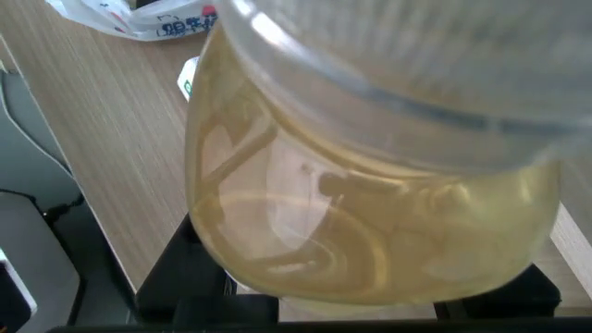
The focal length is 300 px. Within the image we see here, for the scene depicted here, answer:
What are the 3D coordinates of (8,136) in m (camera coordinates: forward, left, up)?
(0.820, 0.791, 0.077)

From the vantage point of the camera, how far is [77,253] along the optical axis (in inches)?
31.46

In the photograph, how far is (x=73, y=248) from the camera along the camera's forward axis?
2.623 feet

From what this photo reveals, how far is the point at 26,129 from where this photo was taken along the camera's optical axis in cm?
84.5

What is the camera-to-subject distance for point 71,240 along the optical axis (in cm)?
80.4

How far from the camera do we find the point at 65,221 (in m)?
0.81

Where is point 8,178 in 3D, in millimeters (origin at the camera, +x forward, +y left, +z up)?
(786, 759, -36)

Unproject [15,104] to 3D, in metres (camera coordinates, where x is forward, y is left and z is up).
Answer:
(0.852, 0.803, 0.170)

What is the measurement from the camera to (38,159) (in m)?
0.83

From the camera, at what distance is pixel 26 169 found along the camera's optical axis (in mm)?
812

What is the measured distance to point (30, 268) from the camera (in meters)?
0.73

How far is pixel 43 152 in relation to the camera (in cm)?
84.4
